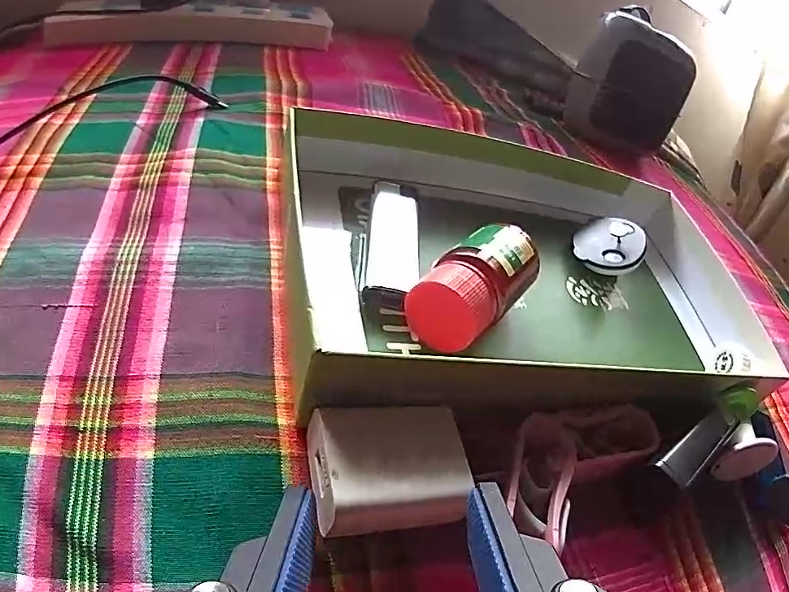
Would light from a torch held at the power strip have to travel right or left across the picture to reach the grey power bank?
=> right
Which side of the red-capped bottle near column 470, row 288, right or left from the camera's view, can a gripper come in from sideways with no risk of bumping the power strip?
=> right
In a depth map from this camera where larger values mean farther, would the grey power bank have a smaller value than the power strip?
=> yes
